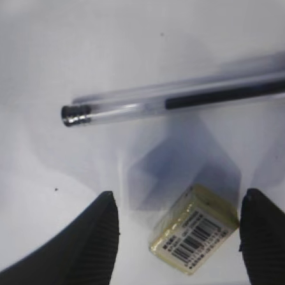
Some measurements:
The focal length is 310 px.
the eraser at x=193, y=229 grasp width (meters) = 0.024
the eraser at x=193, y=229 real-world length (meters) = 0.035
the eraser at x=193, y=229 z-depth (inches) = 4.7
